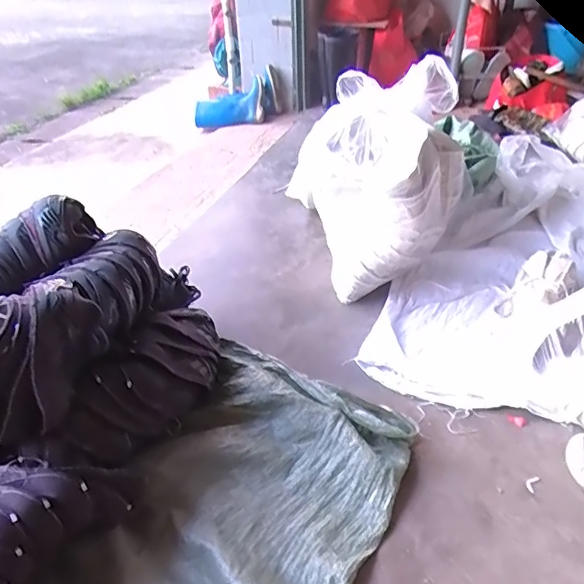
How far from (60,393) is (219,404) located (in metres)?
0.327

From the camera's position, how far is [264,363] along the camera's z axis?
1065 mm

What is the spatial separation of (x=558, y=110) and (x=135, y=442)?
7.616ft

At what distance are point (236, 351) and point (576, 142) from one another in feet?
5.282

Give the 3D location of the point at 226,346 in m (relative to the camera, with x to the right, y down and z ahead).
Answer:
(-0.149, 0.125, 1.137)

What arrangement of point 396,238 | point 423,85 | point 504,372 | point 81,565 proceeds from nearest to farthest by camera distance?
1. point 81,565
2. point 504,372
3. point 396,238
4. point 423,85

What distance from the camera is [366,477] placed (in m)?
0.849

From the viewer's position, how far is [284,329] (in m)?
1.231

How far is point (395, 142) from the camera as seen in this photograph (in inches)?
50.07

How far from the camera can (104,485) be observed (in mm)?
707

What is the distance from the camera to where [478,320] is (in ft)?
4.014

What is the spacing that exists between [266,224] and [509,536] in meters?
1.152

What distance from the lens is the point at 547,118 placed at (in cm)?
221.4

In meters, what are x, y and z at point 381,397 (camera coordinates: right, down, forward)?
(0.185, 0.217, 1.023)

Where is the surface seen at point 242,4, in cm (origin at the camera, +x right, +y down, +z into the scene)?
(-24.5, -141.3, 245.1)

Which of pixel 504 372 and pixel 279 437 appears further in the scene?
pixel 504 372

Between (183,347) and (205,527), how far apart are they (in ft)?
1.009

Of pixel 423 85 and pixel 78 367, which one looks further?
pixel 423 85

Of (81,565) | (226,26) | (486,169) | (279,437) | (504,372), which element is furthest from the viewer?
(226,26)

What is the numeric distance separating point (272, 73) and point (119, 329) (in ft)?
6.853

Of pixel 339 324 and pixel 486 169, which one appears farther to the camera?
pixel 486 169

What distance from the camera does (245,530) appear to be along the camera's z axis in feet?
2.610

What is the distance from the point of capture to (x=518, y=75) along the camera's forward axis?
223.8cm
